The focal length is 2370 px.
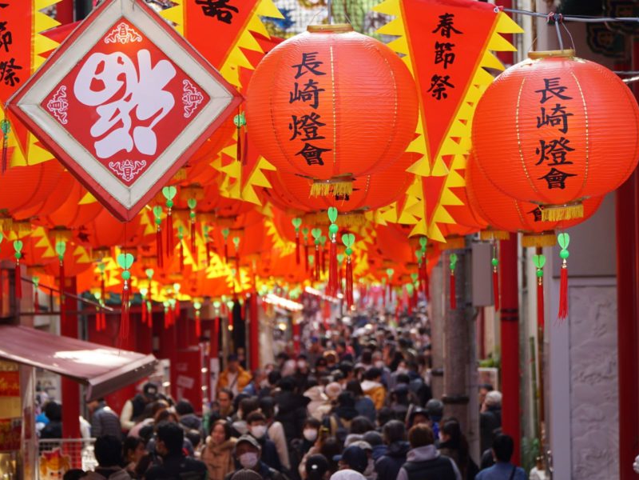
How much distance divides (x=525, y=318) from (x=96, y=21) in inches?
975

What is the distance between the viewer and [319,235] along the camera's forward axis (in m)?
20.0

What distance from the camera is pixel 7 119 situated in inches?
558

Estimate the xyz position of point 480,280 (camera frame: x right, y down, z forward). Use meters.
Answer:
(2.13, 0.53, 31.31)

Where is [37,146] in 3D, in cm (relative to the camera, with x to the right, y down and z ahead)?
(-182, -61, 1529)

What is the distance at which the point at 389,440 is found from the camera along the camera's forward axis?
23.4 meters

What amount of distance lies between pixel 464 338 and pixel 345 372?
32.6 feet

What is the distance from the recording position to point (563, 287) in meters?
13.5

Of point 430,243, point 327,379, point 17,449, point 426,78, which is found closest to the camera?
point 426,78

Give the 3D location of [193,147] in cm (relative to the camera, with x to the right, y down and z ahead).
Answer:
(-67, -49, 1257)

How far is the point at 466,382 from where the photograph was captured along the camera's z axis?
107 ft

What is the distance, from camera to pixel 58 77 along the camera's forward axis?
12.7m

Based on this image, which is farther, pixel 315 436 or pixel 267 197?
pixel 315 436

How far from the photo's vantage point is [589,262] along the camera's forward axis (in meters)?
24.6

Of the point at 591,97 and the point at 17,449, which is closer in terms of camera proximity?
the point at 591,97

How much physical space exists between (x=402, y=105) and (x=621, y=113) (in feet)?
3.67

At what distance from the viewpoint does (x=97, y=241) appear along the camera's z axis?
23.8m

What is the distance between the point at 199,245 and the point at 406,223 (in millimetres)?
13887

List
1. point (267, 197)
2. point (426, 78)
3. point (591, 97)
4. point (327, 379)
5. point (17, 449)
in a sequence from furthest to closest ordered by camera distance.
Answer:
point (327, 379) → point (17, 449) → point (267, 197) → point (426, 78) → point (591, 97)

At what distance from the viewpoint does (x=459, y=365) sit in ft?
107

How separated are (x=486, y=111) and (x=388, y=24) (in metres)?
2.20

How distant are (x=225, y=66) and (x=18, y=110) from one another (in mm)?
2609

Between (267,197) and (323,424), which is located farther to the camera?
(323,424)
